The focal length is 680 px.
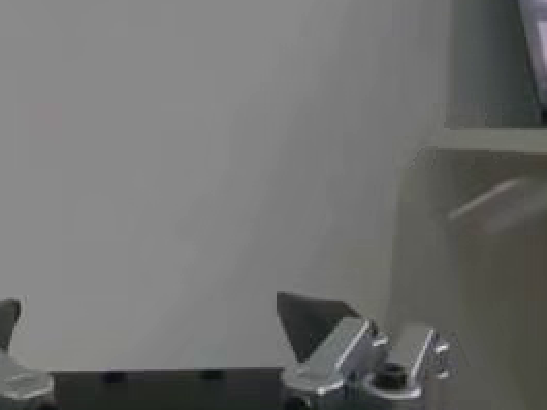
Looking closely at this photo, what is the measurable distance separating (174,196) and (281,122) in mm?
110

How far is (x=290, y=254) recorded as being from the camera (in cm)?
58.3

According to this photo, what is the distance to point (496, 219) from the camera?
58.5 cm

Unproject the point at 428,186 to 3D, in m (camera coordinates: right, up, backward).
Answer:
(0.133, 0.018, -0.638)

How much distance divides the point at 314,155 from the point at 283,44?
97 millimetres

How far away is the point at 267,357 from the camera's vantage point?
0.582m

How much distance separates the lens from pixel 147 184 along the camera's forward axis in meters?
0.520

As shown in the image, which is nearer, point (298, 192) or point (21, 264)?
point (21, 264)

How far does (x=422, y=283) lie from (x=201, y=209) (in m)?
0.221

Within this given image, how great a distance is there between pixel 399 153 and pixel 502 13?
0.549ft

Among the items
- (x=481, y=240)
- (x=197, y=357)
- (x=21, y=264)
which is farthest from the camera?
(x=481, y=240)

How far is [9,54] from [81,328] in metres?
0.215

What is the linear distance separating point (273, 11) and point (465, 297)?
316 millimetres

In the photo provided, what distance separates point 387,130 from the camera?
61.4cm

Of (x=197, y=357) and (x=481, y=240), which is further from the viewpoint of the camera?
(x=481, y=240)

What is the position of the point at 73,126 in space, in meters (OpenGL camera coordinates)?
(-0.150, 0.059, -0.490)

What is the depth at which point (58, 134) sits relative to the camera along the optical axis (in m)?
0.485

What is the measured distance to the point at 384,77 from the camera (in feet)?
1.996

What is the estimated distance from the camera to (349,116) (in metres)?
0.596

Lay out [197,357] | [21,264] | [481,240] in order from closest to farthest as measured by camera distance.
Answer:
1. [21,264]
2. [197,357]
3. [481,240]

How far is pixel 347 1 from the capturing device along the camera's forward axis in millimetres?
585

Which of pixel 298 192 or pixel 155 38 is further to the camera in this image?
pixel 298 192

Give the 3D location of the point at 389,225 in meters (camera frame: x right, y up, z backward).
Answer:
(0.097, -0.017, -0.623)
